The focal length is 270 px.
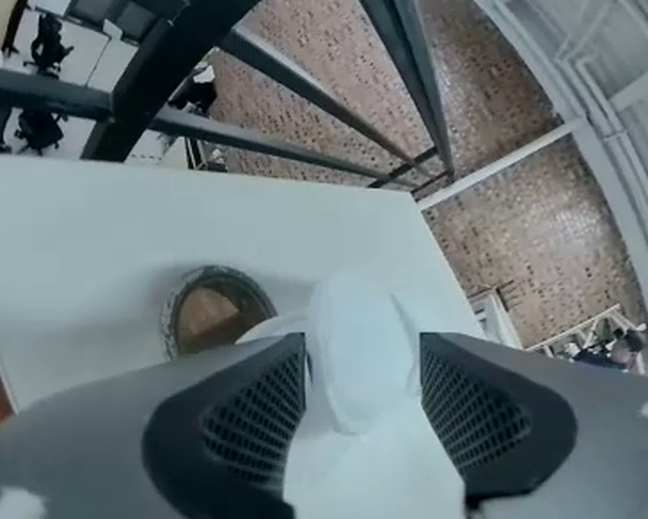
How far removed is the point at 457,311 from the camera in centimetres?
55.8

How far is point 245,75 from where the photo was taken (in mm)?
3557

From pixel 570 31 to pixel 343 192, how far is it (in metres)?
3.110

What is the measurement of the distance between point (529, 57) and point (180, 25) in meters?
3.428

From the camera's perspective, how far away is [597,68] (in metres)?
1.368

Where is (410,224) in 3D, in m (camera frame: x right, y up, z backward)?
(0.187, 0.072, -0.554)

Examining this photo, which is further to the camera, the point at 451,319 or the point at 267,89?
the point at 267,89

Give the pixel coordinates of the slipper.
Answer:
(361, 352)

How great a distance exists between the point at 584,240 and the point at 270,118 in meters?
4.274

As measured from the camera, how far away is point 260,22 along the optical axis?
3245 millimetres

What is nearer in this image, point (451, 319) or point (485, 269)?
point (451, 319)

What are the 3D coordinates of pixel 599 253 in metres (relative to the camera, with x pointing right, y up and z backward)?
(2.872, -0.089, -1.987)

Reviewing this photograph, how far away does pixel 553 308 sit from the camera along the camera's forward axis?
7.683ft

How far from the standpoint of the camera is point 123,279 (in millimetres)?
105

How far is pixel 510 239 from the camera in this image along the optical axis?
2436 millimetres

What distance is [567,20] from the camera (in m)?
1.296

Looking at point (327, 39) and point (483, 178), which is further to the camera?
point (327, 39)

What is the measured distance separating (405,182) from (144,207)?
199.8cm
